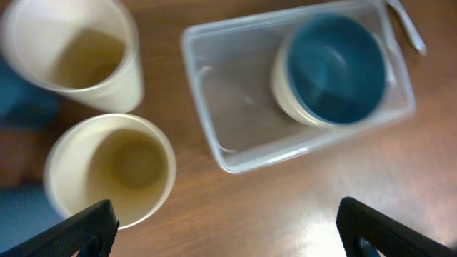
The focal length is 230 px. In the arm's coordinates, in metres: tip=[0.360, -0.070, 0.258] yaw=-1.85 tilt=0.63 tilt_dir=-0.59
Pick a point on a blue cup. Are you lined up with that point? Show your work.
Blue cup: at (29, 103)
Spot straight below the gripper: (190, 174)
Error right in the image ≈ -0.189 m
Error up in the image ≈ 0.083 m
Image right, in the arm's axes = (cos(yaw), sin(yaw)) = (cos(-1.85), sin(-1.85)) = (-0.276, -0.961)
Image up, in the arm's axes = (-sin(yaw), cos(yaw)) = (0.961, -0.276)
Move = error right × image right + error up × image up = -0.189 × (-0.276, -0.961) + 0.083 × (0.961, -0.276) = (0.132, 0.159) m
Target = tip + move = (0.360, -0.070) + (0.132, 0.159) = (0.492, 0.089) m
Length of the move = √(0.132² + 0.159²) = 0.207 m
Lined up (within 0.02 m)? 0.207 ≥ 0.02, so no
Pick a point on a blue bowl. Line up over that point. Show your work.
Blue bowl: at (335, 63)
Spot straight below the gripper: (190, 174)
Error right in the image ≈ 0.242 m
Error up in the image ≈ 0.192 m
Image right, in the arm's axes = (cos(yaw), sin(yaw)) = (cos(-1.85), sin(-1.85)) = (-0.276, -0.961)
Image up, in the arm's axes = (-sin(yaw), cos(yaw)) = (0.961, -0.276)
Move = error right × image right + error up × image up = 0.242 × (-0.276, -0.961) + 0.192 × (0.961, -0.276) = (0.118, -0.286) m
Target = tip + move = (0.360, -0.070) + (0.118, -0.286) = (0.478, -0.356) m
Length of the move = √(0.118² + (-0.286)²) = 0.309 m
Lined up before moving (within 0.02 m)? 0.309 ≥ 0.02, so no
